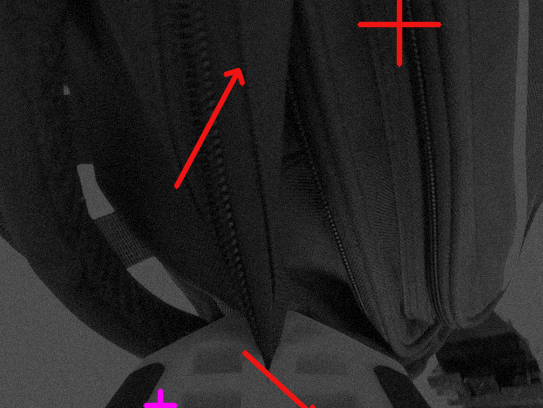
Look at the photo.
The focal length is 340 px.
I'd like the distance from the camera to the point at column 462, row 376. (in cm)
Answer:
23.6 cm.
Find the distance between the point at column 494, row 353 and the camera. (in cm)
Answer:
24.7 cm.
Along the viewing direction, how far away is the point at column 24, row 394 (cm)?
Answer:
23.2 cm.
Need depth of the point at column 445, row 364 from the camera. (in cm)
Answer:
26.3 cm.
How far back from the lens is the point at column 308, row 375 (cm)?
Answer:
6.0 cm.
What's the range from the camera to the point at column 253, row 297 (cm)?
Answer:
7.0 cm.
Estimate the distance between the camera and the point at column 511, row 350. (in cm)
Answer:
24.1 cm.
